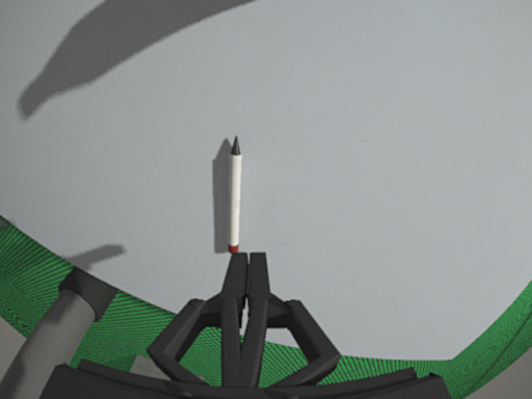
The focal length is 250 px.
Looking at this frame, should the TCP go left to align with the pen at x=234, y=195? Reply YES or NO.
YES
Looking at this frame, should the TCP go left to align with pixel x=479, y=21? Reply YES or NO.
NO
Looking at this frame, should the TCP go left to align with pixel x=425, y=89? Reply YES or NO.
NO
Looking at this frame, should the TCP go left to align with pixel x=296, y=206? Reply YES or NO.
NO
